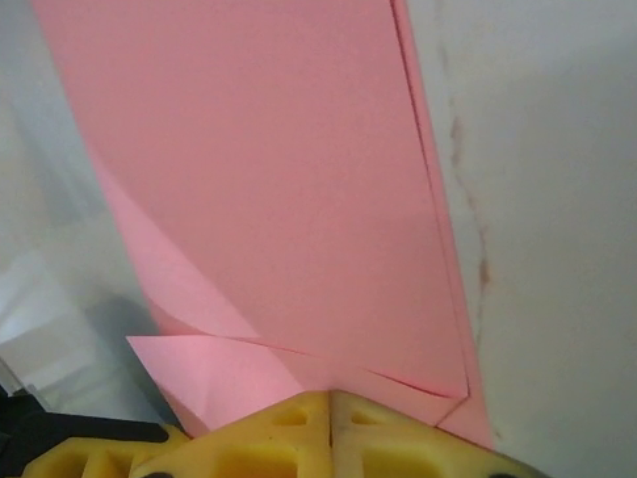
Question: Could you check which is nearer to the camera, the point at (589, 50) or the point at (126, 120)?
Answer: The point at (589, 50).

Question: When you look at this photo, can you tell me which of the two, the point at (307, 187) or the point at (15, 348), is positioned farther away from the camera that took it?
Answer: The point at (15, 348).

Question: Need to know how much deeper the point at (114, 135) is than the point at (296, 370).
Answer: 2.0 cm.

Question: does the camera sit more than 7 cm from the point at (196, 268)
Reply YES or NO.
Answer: YES.

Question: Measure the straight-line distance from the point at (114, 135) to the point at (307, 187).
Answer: 6.4 cm.

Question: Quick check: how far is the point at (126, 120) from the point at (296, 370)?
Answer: 6.3 cm.

